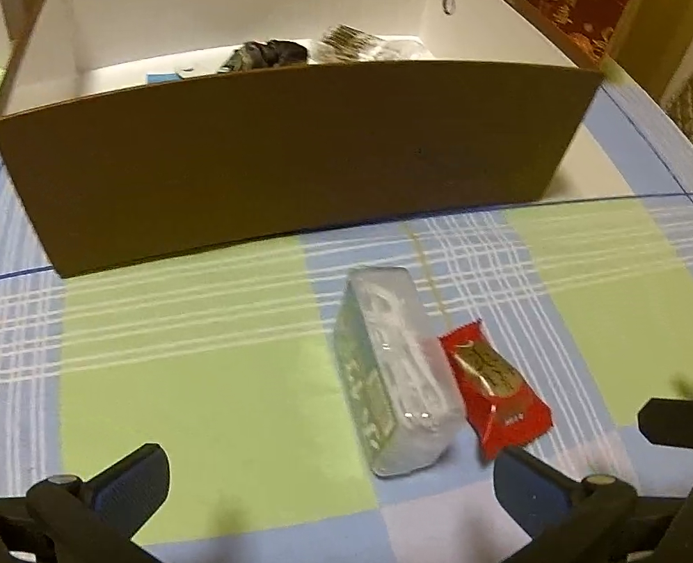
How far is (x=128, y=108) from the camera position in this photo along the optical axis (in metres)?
0.21

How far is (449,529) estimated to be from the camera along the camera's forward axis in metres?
0.22

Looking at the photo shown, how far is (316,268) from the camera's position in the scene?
0.31 meters

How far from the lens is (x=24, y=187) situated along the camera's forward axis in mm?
219

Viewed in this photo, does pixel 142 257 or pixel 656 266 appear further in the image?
pixel 656 266

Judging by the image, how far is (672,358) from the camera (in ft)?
0.97

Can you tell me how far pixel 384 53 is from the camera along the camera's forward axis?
0.40 meters

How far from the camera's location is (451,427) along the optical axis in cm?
20.5

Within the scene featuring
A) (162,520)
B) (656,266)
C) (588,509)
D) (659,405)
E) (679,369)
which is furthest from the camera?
(656,266)

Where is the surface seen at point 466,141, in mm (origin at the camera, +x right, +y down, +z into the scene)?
(71, -83, 294)

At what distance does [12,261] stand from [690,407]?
368mm

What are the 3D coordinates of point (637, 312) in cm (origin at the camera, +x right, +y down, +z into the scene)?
(19.9, 1.8, 31.5)

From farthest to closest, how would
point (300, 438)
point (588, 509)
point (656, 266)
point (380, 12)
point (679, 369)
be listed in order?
point (380, 12), point (656, 266), point (679, 369), point (300, 438), point (588, 509)

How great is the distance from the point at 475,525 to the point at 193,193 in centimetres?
22.0

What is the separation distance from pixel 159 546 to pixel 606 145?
0.47m

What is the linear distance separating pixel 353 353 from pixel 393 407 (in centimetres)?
4.5

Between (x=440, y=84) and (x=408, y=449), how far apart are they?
0.590 feet

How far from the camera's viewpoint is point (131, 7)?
37.5 cm

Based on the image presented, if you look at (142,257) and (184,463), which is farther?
(142,257)

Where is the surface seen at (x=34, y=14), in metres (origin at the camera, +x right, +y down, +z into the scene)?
(-0.205, -0.185, 0.267)

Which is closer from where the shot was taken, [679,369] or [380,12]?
[679,369]

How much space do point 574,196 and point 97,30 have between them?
1.393 feet

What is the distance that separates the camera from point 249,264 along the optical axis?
0.30m
